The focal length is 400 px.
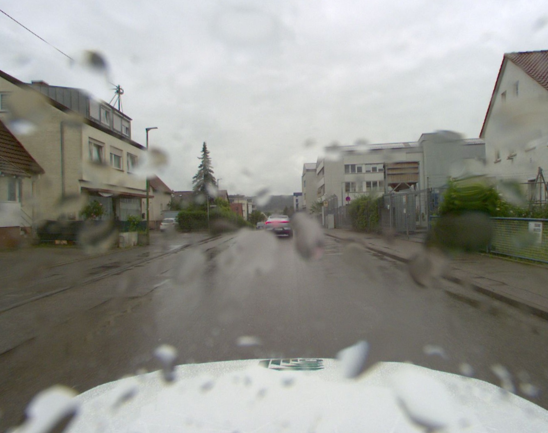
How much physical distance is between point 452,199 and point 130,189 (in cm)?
2286

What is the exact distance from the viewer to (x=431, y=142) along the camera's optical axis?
223ft

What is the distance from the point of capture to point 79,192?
850 inches

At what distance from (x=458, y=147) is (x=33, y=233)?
65866mm

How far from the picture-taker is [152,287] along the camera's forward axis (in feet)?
28.9

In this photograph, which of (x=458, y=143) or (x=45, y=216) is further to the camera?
(x=458, y=143)

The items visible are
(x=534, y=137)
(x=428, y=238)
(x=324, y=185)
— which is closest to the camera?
(x=428, y=238)

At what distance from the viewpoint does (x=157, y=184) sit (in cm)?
5344

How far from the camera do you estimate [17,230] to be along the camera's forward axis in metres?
18.0

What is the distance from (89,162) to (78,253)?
7997 mm

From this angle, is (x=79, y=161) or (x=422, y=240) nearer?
(x=422, y=240)

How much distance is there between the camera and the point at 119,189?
27.0m

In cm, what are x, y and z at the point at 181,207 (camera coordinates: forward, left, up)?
(5556, 1267, 125)

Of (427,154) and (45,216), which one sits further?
(427,154)

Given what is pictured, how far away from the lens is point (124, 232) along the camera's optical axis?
840 inches

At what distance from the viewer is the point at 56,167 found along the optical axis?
21.5m

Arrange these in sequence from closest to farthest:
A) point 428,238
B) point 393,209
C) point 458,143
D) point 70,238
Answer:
point 428,238, point 70,238, point 393,209, point 458,143

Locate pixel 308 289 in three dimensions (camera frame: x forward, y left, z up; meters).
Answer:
(7.86, -0.69, -1.42)

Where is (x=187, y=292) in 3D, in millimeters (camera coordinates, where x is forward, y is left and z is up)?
(7954, 1701, -1470)

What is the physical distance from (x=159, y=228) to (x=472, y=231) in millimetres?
45916

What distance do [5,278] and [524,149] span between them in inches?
1020

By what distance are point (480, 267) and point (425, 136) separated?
64.5m

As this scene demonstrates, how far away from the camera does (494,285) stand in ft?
24.0
